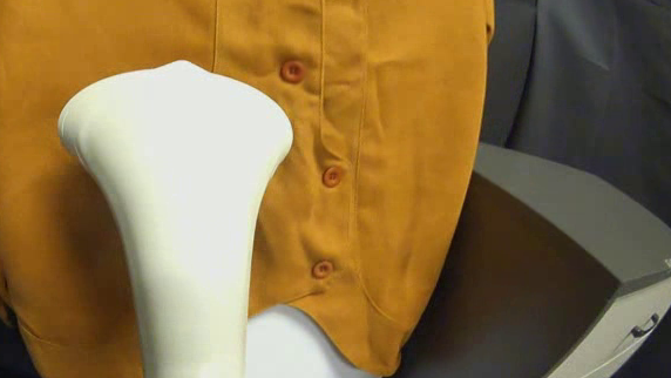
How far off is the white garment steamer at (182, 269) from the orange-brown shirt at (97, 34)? 15.6 cm
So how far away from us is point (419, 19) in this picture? 25.2 cm
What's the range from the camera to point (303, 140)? 23.2 cm
